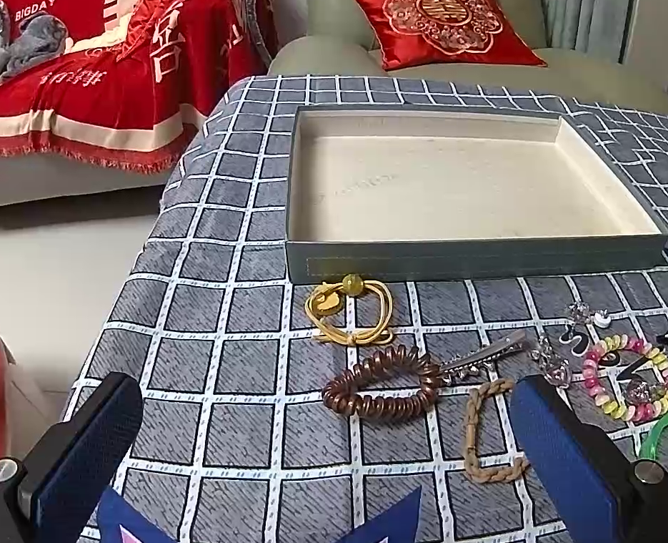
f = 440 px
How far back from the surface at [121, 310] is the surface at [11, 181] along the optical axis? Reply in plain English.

Estimated 73.5 cm.

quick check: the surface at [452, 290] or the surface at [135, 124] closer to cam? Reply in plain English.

The closer one is the surface at [452, 290].

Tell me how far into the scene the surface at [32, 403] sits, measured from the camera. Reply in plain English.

It's roughly 49.7 cm from the lens.

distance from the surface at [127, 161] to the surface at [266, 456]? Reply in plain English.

Roughly 96.8 cm.

